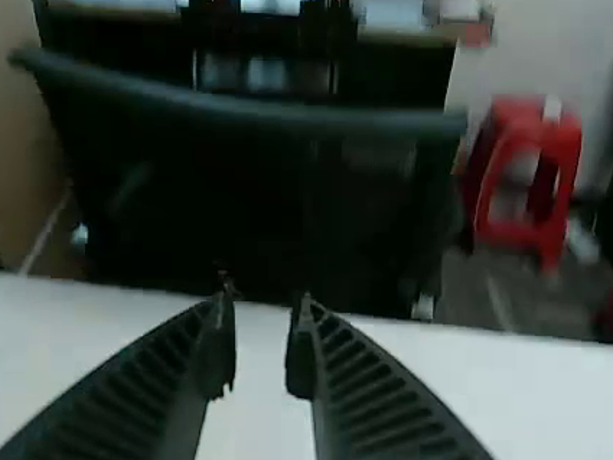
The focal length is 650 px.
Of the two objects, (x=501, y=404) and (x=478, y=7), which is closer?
(x=501, y=404)

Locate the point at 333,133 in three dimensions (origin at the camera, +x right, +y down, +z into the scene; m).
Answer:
(0.025, -0.088, 0.591)

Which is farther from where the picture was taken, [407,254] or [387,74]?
[387,74]

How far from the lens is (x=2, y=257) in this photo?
121.5 centimetres

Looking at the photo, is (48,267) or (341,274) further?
(48,267)

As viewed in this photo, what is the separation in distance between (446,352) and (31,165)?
102.1 centimetres

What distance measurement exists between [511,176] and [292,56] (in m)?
0.923

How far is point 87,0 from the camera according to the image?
1404 millimetres

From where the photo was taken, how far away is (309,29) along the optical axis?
1.173 metres

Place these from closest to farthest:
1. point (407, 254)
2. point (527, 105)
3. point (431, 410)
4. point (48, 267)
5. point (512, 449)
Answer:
1. point (431, 410)
2. point (512, 449)
3. point (407, 254)
4. point (48, 267)
5. point (527, 105)

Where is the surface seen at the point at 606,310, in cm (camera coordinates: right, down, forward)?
(77.5, 20.8, 174.3)

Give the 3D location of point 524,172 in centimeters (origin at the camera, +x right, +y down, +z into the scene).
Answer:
(63.0, -16.8, 192.3)

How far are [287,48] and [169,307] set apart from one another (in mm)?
782

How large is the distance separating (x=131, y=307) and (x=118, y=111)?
0.195m

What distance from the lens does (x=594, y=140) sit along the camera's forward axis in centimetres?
199.6

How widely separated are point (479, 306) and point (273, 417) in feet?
4.238

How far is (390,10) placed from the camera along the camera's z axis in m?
1.530

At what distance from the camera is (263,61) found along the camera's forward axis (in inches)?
50.69

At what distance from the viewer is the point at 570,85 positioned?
6.267 feet

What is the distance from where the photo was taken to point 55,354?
55.6 cm

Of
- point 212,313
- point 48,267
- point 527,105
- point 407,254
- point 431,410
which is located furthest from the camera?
point 527,105

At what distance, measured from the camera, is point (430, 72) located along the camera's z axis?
1.490 m

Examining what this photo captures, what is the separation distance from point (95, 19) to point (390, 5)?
2.284 feet
